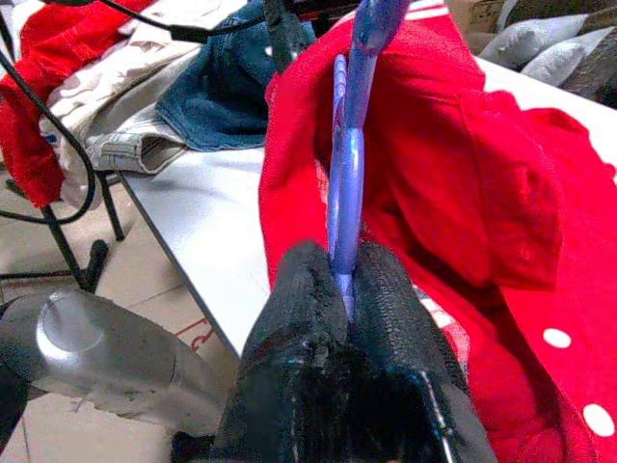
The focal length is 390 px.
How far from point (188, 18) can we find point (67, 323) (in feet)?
1.31

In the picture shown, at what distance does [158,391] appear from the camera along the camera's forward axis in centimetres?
42.1

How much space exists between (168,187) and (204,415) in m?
0.34

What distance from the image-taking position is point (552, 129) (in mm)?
470

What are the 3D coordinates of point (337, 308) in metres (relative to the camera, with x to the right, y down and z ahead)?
(0.006, 0.014, 0.068)

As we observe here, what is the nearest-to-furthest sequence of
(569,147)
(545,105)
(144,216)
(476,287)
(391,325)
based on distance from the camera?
1. (391,325)
2. (476,287)
3. (144,216)
4. (569,147)
5. (545,105)

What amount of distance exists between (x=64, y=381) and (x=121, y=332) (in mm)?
63

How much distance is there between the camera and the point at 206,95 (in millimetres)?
429

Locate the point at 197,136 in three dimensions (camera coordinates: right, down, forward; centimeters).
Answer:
(-11.6, -9.8, 41.6)

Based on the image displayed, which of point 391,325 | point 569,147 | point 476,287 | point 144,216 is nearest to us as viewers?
point 391,325

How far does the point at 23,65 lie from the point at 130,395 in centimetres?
40.4

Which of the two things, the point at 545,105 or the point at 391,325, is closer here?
the point at 391,325

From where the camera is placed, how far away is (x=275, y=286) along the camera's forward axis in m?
0.07

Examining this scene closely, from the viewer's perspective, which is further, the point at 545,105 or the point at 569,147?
the point at 545,105

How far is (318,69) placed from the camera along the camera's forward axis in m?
0.13

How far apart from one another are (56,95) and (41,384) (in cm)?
33.2

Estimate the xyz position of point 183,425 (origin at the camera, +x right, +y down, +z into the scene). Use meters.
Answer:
(-0.162, 0.265, 0.514)

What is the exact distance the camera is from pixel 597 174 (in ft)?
1.33

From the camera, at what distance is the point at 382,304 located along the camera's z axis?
0.221 ft

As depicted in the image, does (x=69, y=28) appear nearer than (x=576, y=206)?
No

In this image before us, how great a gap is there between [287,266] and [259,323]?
0.048ft

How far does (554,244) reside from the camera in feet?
0.55

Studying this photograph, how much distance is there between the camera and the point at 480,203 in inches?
6.83
